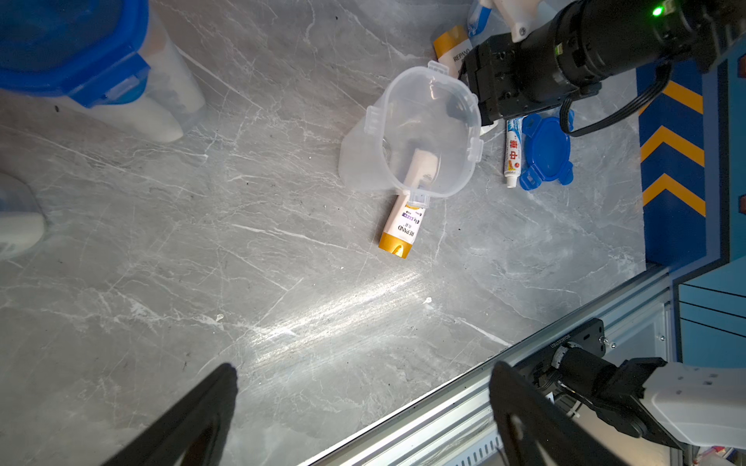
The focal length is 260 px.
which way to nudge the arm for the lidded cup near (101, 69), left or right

left

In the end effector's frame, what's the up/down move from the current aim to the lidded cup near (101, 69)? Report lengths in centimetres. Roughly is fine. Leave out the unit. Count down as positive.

-10

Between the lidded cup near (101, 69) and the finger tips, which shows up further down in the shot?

The finger tips

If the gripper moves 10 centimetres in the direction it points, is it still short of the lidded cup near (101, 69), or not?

No

